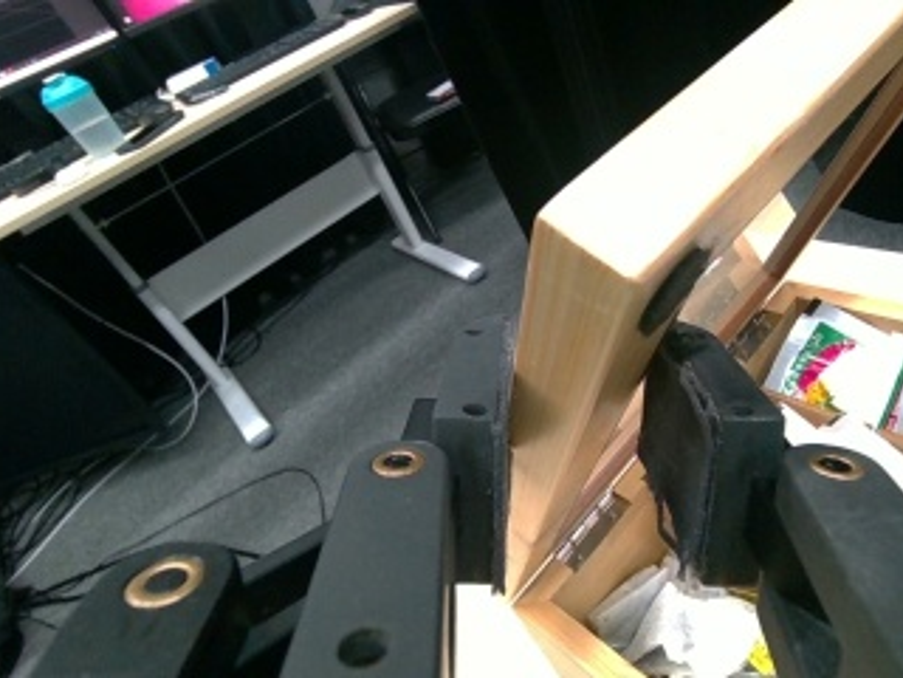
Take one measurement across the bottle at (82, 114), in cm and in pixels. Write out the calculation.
Actual size ~ 8.7 cm
Endpoints: (65, 130), (98, 100)
Size in pixels = sqrt((98 - 65)**2 + (130 - 100)**2) = 45 px
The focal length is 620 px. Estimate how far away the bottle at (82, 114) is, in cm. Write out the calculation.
Depth = focal length * actual size / size in pixels = 620 * 8.7 / 45 = 119.9 cm
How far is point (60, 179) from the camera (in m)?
1.20
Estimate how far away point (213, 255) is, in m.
1.67
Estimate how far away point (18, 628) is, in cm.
134.2
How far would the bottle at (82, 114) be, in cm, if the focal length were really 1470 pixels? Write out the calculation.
Depth = focal length * actual size / size in pixels = 1470 * 8.7 / 45 = 284.2 cm
